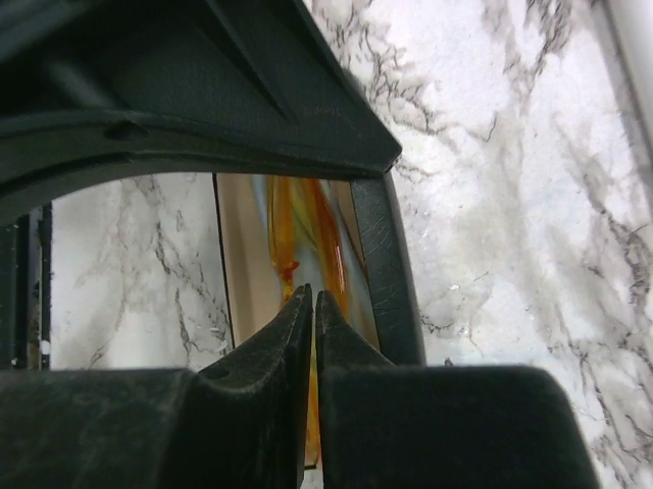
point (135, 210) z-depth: 8.9 inches
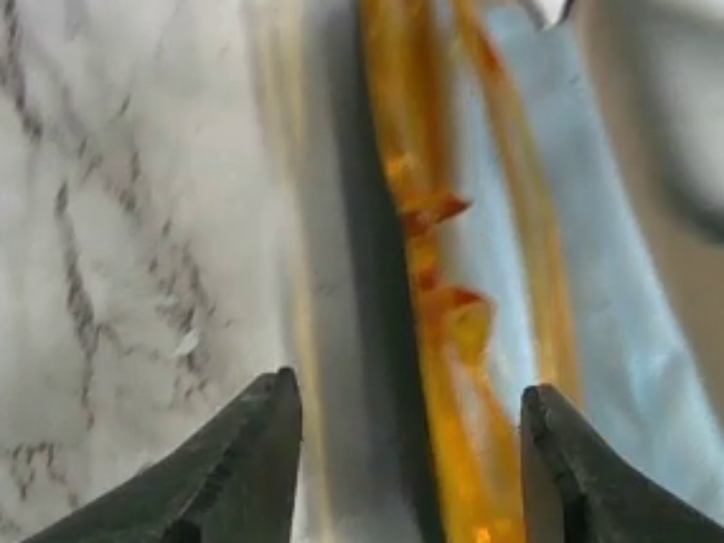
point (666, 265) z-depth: 8.8 inches
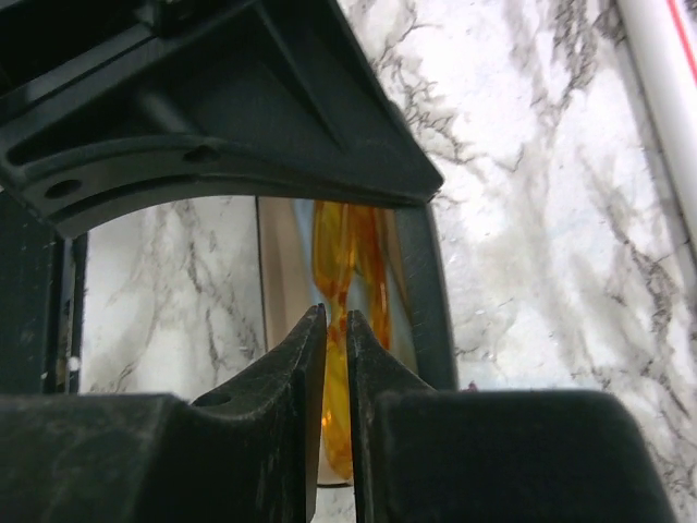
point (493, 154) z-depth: 9.2 inches
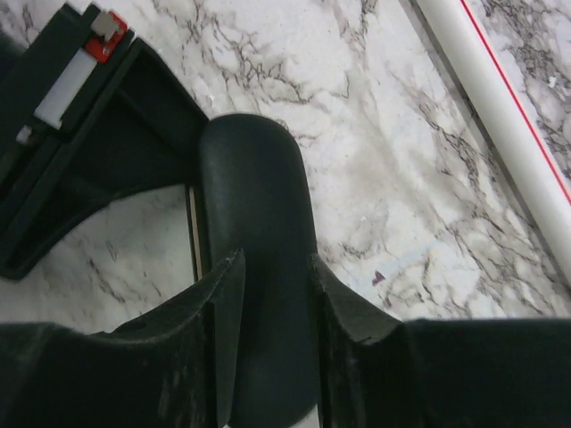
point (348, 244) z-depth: 8.7 inches
